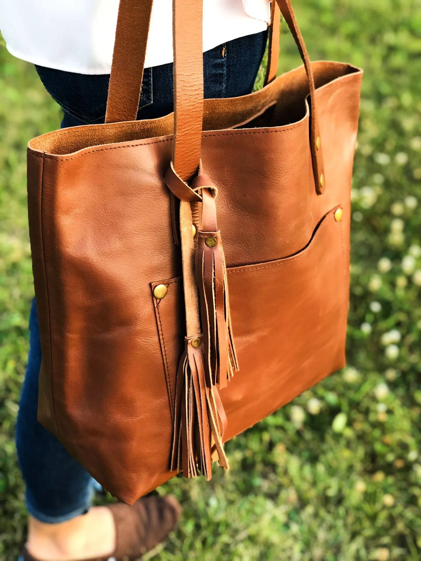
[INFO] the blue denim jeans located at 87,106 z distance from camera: 130.3 centimeters.
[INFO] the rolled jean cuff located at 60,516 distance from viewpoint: 165.4 centimeters.
